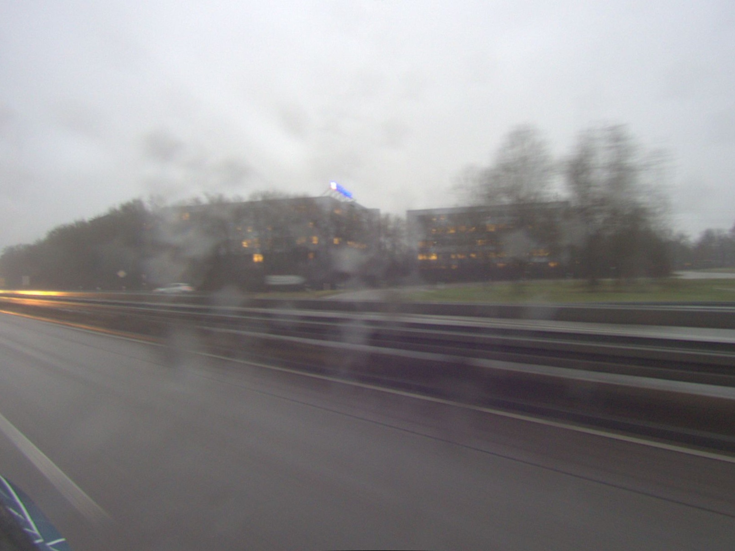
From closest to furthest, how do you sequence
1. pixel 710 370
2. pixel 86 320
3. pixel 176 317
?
1. pixel 710 370
2. pixel 176 317
3. pixel 86 320

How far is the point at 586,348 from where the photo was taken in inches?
208

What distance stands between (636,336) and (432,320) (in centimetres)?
282

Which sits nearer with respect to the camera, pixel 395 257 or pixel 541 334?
pixel 541 334

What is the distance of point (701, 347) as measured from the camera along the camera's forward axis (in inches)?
198

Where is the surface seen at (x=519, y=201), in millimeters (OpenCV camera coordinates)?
(11513, -5409, 34321)

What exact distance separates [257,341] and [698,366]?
29.6 ft

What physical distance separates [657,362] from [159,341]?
11478 millimetres

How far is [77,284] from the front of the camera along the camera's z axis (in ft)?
257

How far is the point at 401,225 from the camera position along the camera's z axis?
7731 cm

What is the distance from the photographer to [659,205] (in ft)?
111

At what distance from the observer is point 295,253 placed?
71909mm

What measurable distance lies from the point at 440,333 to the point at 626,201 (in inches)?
1169

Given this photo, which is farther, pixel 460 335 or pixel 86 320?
pixel 86 320

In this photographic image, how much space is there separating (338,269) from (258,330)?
58.3 meters

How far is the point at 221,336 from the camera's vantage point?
13.2m

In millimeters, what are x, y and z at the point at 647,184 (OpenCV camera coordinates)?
(21155, -6704, 33947)

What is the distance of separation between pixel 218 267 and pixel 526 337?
64.6 m

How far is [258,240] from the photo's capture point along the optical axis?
75.2m

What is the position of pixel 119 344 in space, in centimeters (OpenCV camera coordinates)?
(-637, 172, 1201)

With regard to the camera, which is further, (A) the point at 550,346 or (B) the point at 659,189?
(B) the point at 659,189

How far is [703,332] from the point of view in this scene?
472 cm

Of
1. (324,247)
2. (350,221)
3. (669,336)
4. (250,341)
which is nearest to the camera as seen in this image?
(669,336)
